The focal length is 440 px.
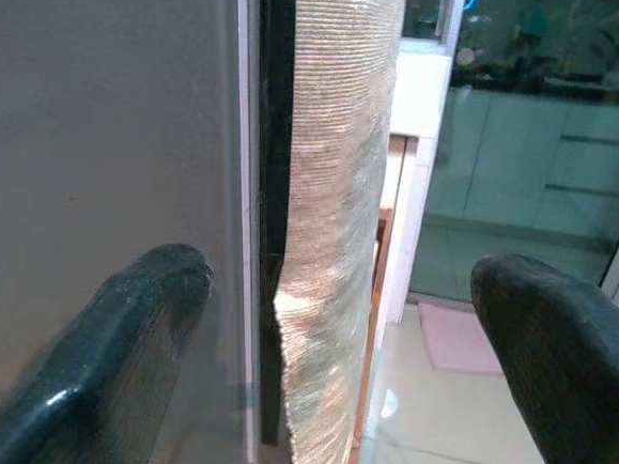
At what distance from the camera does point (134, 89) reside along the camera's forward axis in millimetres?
162

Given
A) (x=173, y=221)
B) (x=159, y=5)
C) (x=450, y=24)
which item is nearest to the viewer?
(x=159, y=5)

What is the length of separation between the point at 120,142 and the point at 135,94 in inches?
0.87

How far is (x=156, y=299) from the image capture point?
0.071 metres

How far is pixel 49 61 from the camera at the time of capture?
0.164 m

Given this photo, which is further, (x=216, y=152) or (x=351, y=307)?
(x=351, y=307)

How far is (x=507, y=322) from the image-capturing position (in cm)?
8.7

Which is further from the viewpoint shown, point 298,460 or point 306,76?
point 298,460

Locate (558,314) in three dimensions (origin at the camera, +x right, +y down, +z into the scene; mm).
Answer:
(41, 14, 71)

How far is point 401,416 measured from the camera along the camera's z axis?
1074 millimetres

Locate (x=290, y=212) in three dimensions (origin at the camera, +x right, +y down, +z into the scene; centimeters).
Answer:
(-0.8, -0.8, 17.5)

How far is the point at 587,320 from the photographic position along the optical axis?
6.7cm

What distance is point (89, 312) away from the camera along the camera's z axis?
0.065 m

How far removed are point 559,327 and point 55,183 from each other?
0.651ft

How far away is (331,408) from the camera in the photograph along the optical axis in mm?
223

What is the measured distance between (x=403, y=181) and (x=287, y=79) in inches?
21.83

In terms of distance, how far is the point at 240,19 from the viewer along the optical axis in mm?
142

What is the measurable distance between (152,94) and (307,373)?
0.454 feet

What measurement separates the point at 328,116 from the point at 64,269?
0.502ft

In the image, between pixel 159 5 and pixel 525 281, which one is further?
pixel 159 5

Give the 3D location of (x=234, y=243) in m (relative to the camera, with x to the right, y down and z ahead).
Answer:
(-0.032, 0.005, 0.182)

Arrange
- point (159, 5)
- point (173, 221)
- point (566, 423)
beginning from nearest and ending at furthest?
point (566, 423) → point (159, 5) → point (173, 221)

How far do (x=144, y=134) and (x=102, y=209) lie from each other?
0.148 ft
